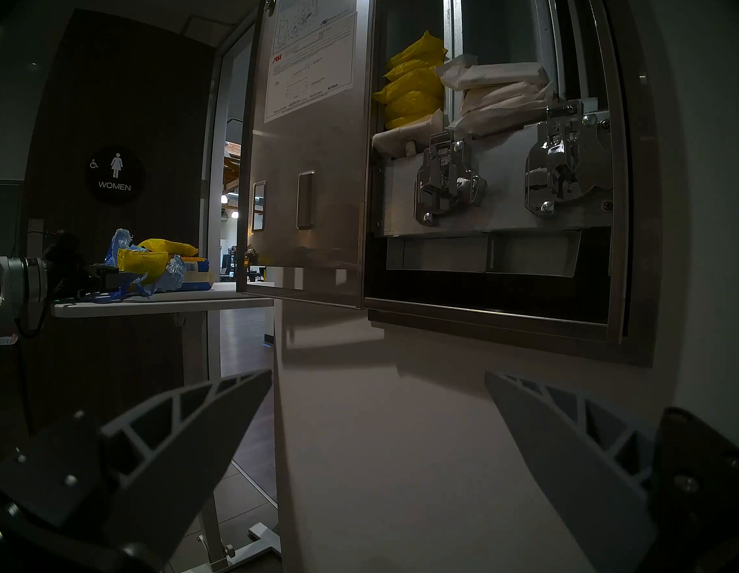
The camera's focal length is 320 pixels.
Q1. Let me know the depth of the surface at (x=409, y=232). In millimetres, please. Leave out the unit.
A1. 374

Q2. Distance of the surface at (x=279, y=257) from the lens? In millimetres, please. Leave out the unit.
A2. 531

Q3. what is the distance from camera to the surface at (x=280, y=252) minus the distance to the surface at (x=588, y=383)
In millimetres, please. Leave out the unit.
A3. 256

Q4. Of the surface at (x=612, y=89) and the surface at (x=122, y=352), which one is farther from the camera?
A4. surface at (x=122, y=352)

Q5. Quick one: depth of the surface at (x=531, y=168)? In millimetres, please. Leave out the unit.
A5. 268

